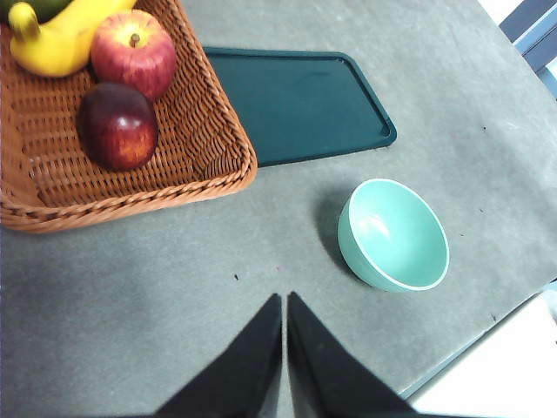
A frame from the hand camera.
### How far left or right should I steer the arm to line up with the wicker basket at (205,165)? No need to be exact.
0.07 metres left.

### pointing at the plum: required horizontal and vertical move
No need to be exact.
0.12 metres left; 0.03 metres up.

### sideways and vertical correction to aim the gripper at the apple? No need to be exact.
0.12 metres left; 0.08 metres up.

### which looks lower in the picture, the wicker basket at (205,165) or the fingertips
The fingertips.

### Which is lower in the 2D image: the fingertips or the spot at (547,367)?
The spot at (547,367).

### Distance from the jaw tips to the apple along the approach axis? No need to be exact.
About 0.24 metres.

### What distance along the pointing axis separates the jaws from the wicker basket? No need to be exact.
About 0.25 metres.

